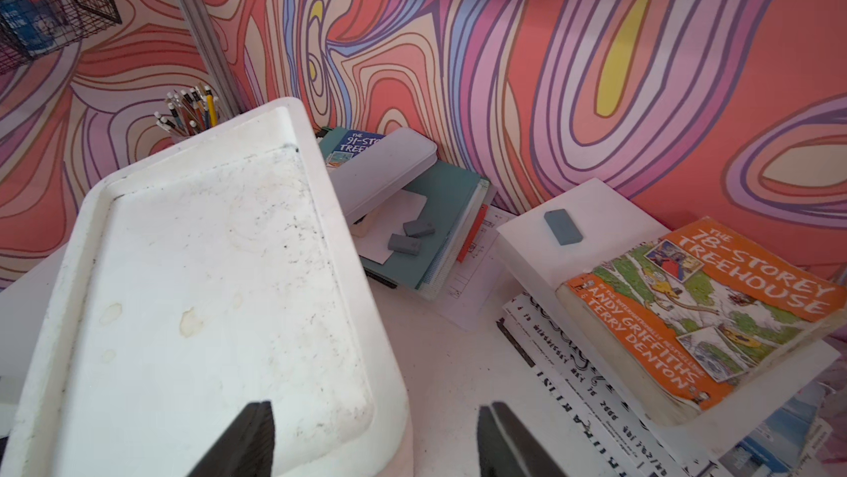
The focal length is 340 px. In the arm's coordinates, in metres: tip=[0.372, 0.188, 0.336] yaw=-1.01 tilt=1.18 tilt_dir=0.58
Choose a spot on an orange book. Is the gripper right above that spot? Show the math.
Orange book: at (708, 311)
Going straight down, the gripper lands at: (389, 464)
Gap right in the picture ~ 0.287 m
Gap up in the picture ~ 0.128 m
Picture right, in the arm's axes = (cos(yaw), sin(yaw)) = (cos(-1.01), sin(-1.01)) = (0.532, -0.847)
Picture up, in the arm's axes = (-sin(yaw), cos(yaw)) = (0.847, 0.532)
Move = gap right * picture right + gap up * picture up = 0.287 * (0.532, -0.847) + 0.128 * (0.847, 0.532) = (0.261, -0.175) m
New position = tip + move = (0.372, 0.188) + (0.261, -0.175) = (0.633, 0.013) m
Distance to move = sqrt(0.261**2 + (-0.175)**2) = 0.314 m
Lined up (within 0.02 m)? 0.314 >= 0.02, so no
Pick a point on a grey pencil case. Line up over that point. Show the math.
Grey pencil case: at (386, 175)
Going straight down, the gripper lands at: (389, 464)
Gap right in the picture ~ -0.008 m
Gap up in the picture ~ 0.371 m
Picture right, in the arm's axes = (cos(yaw), sin(yaw)) = (cos(-1.01), sin(-1.01)) = (0.532, -0.847)
Picture up, in the arm's axes = (-sin(yaw), cos(yaw)) = (0.847, 0.532)
Move = gap right * picture right + gap up * picture up = -0.008 * (0.532, -0.847) + 0.371 * (0.847, 0.532) = (0.310, 0.204) m
New position = tip + move = (0.372, 0.188) + (0.310, 0.204) = (0.682, 0.392) m
Distance to move = sqrt(0.310**2 + 0.204**2) = 0.371 m
Lined up before the move (within 0.02 m)? 0.371 >= 0.02, so no
